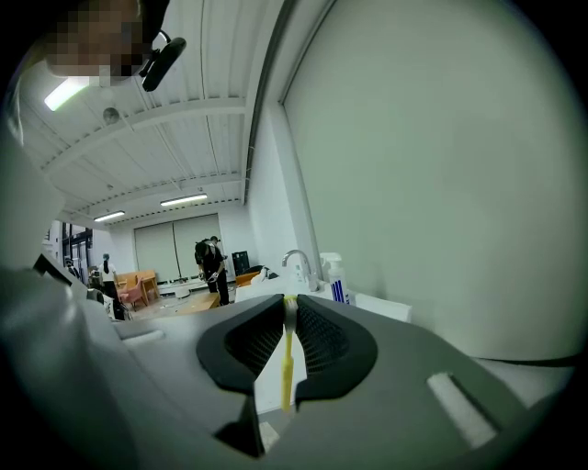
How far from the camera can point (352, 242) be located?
0.753 meters

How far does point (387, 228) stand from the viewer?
0.544 metres

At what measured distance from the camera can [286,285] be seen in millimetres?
1008

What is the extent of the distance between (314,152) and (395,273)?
903mm

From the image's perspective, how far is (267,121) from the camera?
122.2 centimetres

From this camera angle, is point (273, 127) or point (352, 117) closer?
point (352, 117)

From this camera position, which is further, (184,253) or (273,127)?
(184,253)

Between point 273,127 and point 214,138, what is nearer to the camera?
point 273,127

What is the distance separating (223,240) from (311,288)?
4.290 metres

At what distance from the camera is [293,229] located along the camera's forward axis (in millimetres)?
1076

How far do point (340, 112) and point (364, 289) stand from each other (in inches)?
40.05

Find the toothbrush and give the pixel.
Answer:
(286, 368)

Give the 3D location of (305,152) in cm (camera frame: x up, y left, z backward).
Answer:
(63.0, -9.5, -102.3)

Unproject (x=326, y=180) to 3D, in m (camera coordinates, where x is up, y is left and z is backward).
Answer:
(0.334, -0.216, -0.863)

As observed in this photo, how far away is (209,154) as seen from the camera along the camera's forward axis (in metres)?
2.259

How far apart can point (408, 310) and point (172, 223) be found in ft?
19.526

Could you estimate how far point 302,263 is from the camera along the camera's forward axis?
3.428 feet

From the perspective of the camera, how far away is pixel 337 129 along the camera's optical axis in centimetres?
67.3
